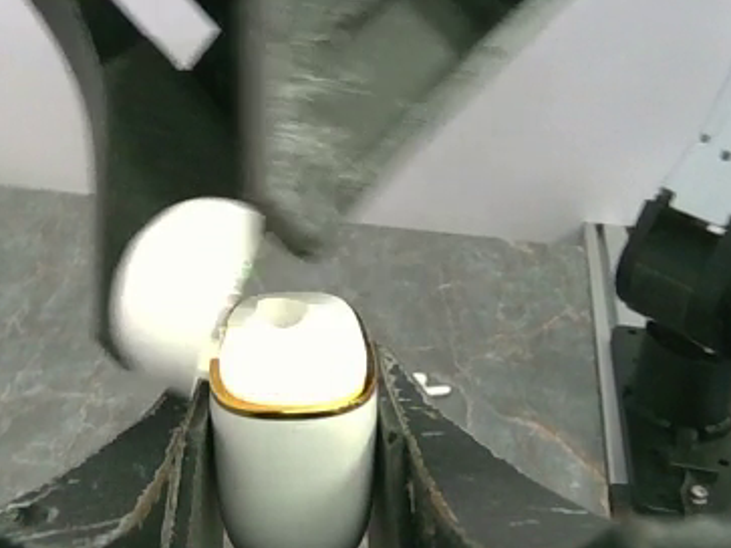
Along the optical axis, pixel (x=671, y=426) is offset behind pixel (x=109, y=188) by 31.5 cm.
The camera sees pixel (x=697, y=85) at a depth of 73.7 cm.
Straight-line distance, pixel (x=456, y=43) to pixel (x=425, y=379): 43.1 cm.
From where the picture was taken, pixel (x=425, y=379) is about 56.4 cm away.
Looking at pixel (x=456, y=43) and pixel (x=629, y=325), the one further back is pixel (x=629, y=325).
Pixel (x=623, y=462) appears at a camera distance of 50.5 cm.
Taking depth into account, pixel (x=629, y=325) and pixel (x=623, y=462) are 16.9 cm apart.
Pixel (x=109, y=188) and pixel (x=697, y=85) are 67.0 cm apart.
